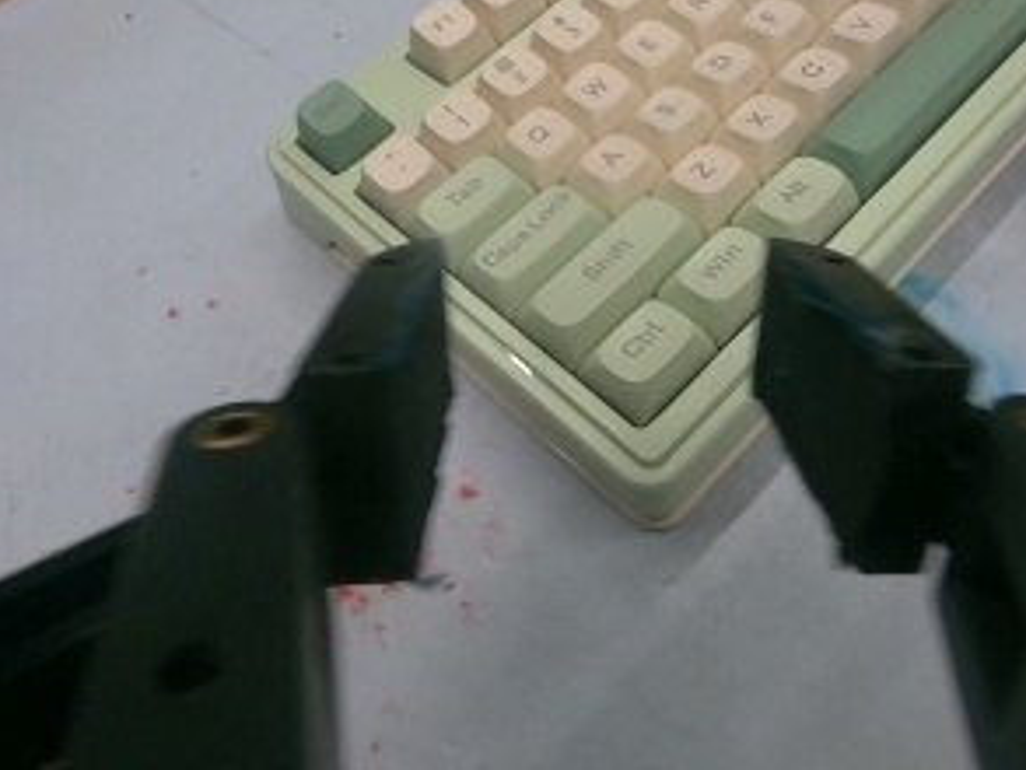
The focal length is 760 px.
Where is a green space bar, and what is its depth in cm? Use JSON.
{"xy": [894, 113], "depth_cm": 16.4}
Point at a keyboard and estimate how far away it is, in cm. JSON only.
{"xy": [674, 96], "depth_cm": 17.7}
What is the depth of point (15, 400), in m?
0.211
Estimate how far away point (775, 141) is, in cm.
16.6
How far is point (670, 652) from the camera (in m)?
0.144
